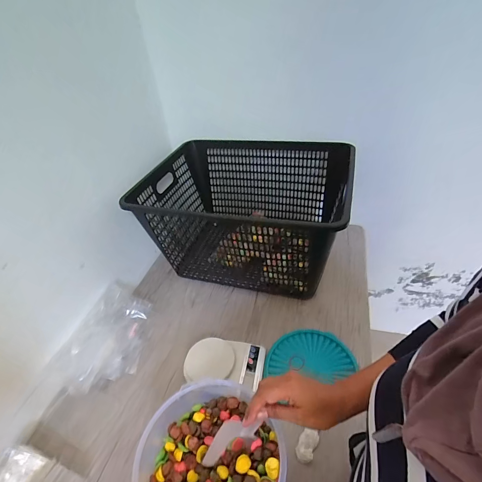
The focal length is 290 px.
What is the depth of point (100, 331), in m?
0.681
